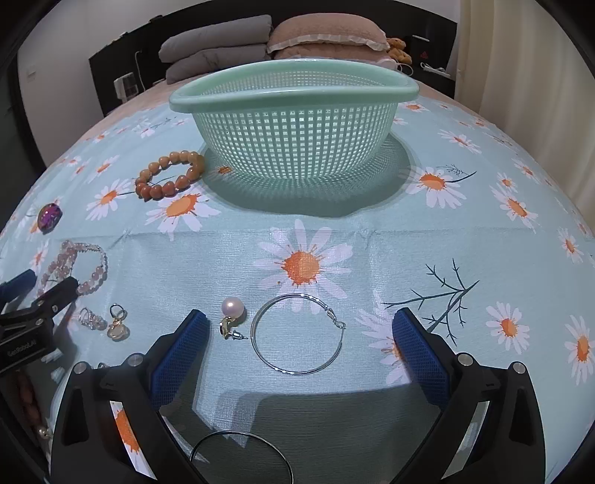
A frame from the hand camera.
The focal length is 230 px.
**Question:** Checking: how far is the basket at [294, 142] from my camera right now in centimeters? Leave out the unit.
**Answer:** 12.0

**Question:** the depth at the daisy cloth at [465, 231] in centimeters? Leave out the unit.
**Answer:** 13.1

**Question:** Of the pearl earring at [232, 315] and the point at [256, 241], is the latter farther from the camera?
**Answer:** Yep.

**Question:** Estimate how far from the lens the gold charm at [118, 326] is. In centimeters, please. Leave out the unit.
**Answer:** 9.6

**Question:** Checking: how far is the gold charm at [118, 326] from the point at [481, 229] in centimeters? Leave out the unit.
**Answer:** 25.2

